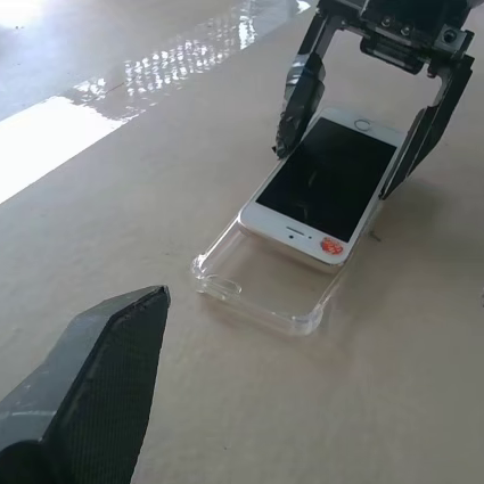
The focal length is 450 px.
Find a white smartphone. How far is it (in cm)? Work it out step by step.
Position in the image: (314, 204)
Endpoints: (281, 161), (374, 206)
Apparent span = √((374 - 281)² + (206 - 161)²) = 103 px
Actual span ≈ 5.6 cm
Depth = focal length × actual span / apparent span = 450 × 5.6 / 103 = 24.5 cm
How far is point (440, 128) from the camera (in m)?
0.22
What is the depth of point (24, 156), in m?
0.24
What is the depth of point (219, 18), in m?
0.38
